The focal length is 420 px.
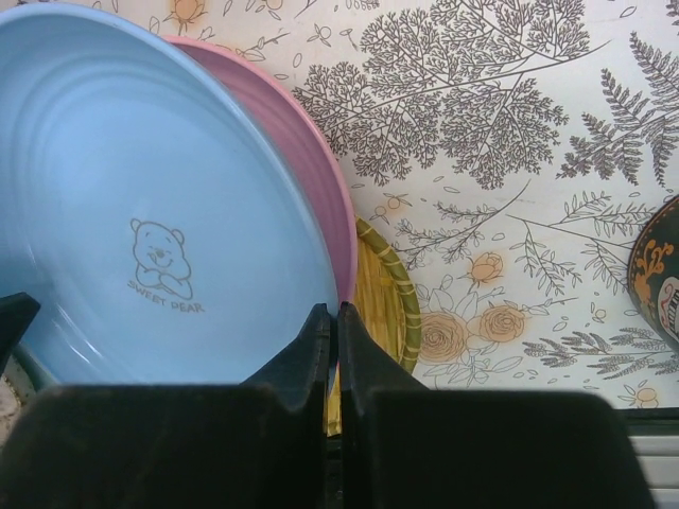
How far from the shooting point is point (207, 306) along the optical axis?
18.7 cm

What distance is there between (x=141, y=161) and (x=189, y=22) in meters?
0.105

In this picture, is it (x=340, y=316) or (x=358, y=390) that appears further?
(x=340, y=316)

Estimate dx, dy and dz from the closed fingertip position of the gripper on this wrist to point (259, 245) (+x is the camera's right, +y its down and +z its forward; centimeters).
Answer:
(-3.0, -2.4, 1.2)

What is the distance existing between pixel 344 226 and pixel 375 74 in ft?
0.280

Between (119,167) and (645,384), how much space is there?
1.042 ft

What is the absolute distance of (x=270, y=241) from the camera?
15.8 cm

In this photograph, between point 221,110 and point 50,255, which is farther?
point 50,255

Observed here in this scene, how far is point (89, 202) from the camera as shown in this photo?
18.5 centimetres

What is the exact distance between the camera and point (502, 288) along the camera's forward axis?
0.818ft

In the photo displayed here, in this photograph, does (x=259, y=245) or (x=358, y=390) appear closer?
(x=358, y=390)

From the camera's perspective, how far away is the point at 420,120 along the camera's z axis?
221mm

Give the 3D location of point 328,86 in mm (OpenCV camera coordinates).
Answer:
(-6, -93, 223)

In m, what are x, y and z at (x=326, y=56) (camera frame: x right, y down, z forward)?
(-0.007, -0.106, 0.217)

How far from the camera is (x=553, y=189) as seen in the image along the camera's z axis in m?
0.223

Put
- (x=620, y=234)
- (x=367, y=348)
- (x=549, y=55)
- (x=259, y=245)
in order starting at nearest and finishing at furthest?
(x=367, y=348) → (x=259, y=245) → (x=549, y=55) → (x=620, y=234)

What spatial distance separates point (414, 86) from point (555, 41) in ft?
0.226

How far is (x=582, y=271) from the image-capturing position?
23.8 cm

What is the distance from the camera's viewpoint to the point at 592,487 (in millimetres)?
29

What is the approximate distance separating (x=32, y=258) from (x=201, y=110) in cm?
13.7

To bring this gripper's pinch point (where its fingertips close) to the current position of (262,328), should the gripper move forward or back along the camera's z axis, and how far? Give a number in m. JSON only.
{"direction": "forward", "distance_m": 0.028}

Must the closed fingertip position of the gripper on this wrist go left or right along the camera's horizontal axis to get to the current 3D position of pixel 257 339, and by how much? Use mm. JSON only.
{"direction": "left", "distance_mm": 34}

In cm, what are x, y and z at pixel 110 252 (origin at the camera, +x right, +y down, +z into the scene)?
(-10.7, -0.3, 19.4)

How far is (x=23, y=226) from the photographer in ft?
0.665

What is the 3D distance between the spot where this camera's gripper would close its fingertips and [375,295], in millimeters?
101

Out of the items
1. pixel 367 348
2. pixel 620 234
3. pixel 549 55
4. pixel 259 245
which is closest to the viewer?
pixel 367 348
